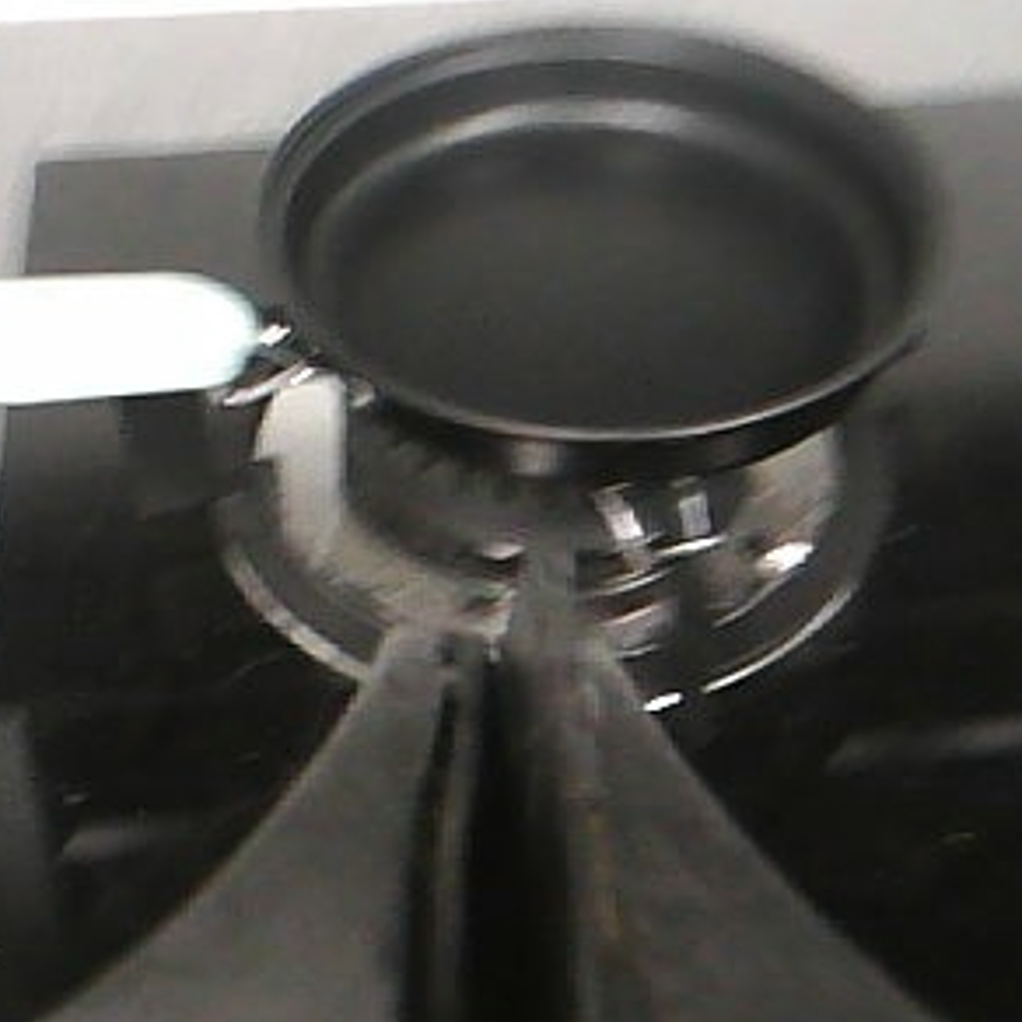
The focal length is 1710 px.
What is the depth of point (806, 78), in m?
0.452
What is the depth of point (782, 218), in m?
0.447
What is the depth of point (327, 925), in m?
0.079
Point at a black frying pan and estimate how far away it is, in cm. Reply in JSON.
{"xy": [607, 250], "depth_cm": 44.8}
